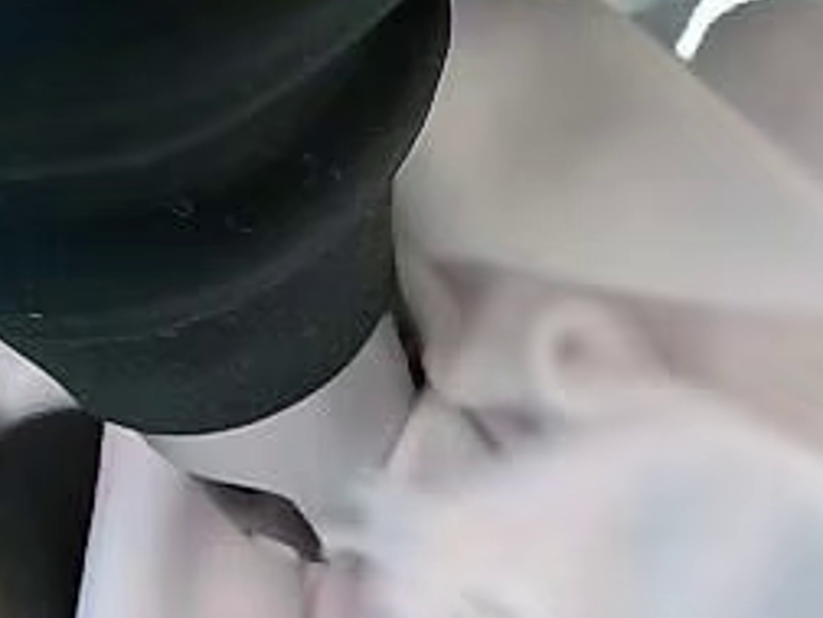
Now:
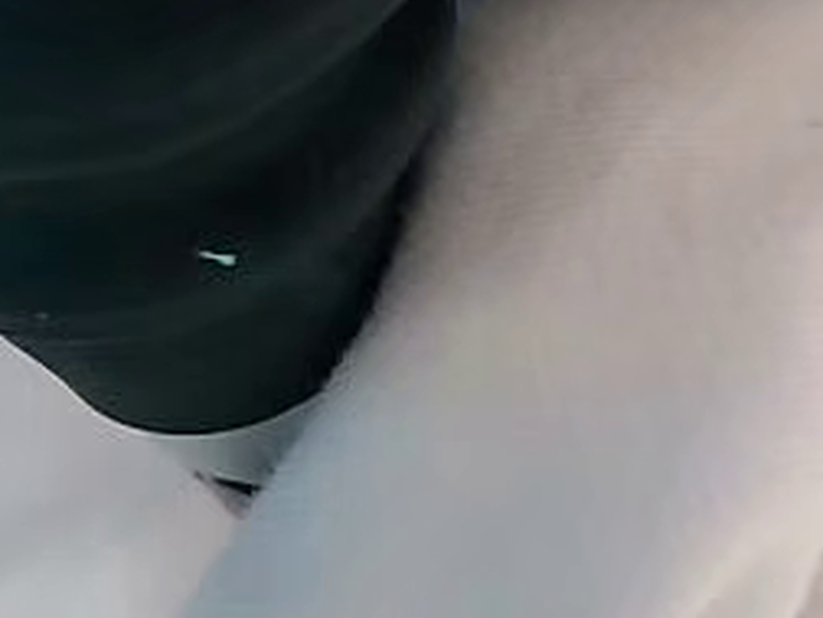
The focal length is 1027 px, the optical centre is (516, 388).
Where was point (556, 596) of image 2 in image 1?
out of view
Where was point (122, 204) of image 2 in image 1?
on the gripper
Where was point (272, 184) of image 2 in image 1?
on the gripper
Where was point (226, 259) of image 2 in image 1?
on the gripper
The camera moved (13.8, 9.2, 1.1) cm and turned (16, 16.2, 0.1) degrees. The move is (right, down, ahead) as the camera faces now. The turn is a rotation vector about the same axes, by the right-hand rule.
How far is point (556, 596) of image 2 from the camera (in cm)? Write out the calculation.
In image 1: out of view, so can't triangulate
Depth by eye: about 8.0 cm
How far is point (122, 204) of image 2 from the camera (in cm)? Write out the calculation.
In image 1: it moves with the camera, so can't triangulate
Depth by eye: about 6.4 cm
